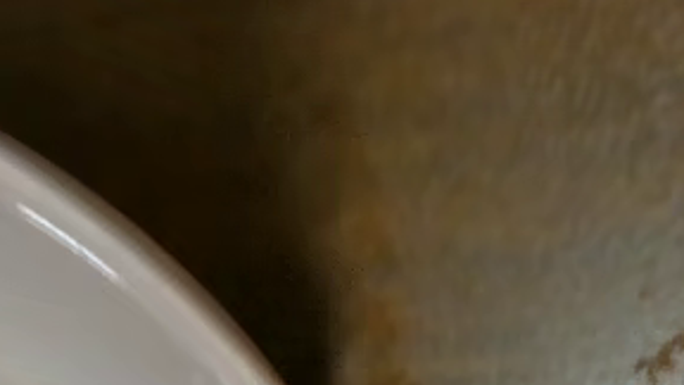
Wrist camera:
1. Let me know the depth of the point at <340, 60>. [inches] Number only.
4.4
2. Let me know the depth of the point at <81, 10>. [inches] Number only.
4.4
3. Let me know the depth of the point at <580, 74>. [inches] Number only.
4.5
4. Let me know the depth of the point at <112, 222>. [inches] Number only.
4.6
